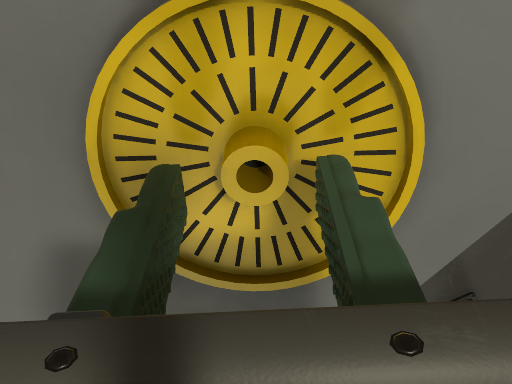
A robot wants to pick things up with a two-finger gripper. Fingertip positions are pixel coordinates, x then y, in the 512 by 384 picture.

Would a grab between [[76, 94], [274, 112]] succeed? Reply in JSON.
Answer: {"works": false, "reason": "slips"}

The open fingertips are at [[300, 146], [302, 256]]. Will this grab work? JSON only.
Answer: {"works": false, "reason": "finger_hits_object"}

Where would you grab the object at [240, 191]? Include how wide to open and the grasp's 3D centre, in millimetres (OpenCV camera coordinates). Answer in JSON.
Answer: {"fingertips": [[194, 153], [317, 165]], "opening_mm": 47, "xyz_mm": [0, -12, 181]}

